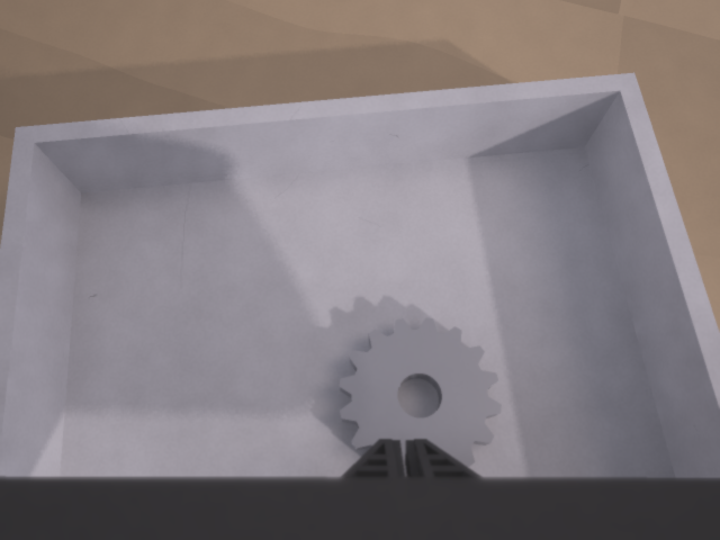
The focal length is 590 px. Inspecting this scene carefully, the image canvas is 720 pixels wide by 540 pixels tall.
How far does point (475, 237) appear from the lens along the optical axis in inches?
6.88

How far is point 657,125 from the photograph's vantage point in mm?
192

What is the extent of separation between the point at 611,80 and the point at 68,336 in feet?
0.540

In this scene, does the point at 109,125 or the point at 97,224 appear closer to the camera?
the point at 109,125

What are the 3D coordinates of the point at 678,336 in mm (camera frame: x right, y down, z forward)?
(77, 16, 143)

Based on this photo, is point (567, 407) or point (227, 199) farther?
point (227, 199)

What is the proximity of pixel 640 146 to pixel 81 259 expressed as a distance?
15.8cm

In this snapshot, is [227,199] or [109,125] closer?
[109,125]

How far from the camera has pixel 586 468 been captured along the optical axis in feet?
0.498

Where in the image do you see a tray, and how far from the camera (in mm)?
(331, 239), 175 mm

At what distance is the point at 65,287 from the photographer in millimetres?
165

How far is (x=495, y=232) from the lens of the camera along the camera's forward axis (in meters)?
0.175

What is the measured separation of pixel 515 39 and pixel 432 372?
123mm

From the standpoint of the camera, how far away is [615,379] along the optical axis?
0.160 metres

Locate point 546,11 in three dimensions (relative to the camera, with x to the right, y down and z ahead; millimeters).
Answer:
(66, -91, 209)

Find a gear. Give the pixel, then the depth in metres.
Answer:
(432, 367), 0.154 metres

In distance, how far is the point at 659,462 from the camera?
15.2cm

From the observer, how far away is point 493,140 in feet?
0.579

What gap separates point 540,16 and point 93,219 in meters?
0.164
